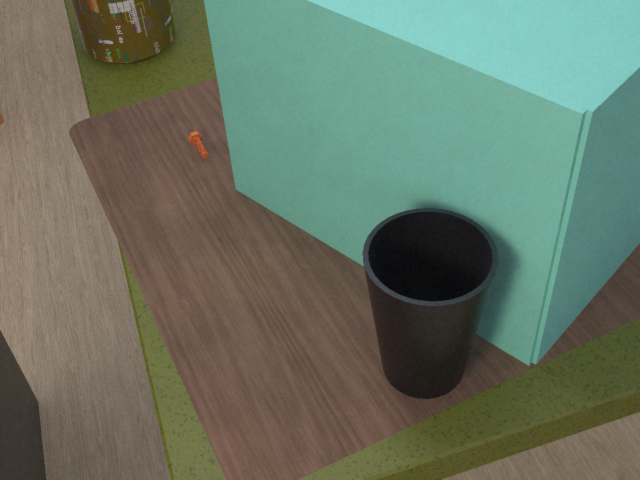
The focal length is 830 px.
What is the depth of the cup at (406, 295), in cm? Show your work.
True size ≈ 6.6 cm
Endpoints: (367, 283), (480, 319)
Size in pixels = √((480 - 367)² + (319 - 283)²) = 119 px
Distance from the camera = focal length × true size / size in pixels = 830 × 6.6 / 119 = 46.0 cm
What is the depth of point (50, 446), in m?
1.549
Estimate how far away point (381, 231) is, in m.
0.460
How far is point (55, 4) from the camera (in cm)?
272.4
